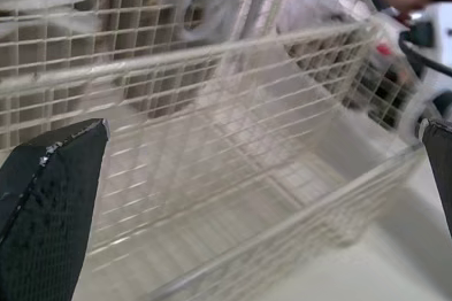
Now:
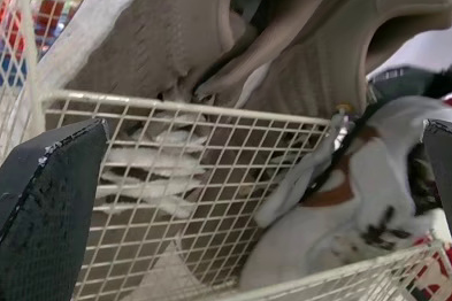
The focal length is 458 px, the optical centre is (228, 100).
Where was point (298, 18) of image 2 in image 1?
out of view
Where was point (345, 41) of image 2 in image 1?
out of view
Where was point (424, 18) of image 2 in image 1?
out of view
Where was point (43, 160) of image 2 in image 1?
on the gripper
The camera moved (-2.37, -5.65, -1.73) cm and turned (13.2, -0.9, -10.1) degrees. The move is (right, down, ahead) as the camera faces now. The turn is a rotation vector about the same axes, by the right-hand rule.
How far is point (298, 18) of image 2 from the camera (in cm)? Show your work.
Match in image 1: out of view, so can't triangulate
Estimated depth ≈ 20.1 cm
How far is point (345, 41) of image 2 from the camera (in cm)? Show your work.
Match in image 1: out of view, so can't triangulate
Estimated depth ≈ 24.0 cm
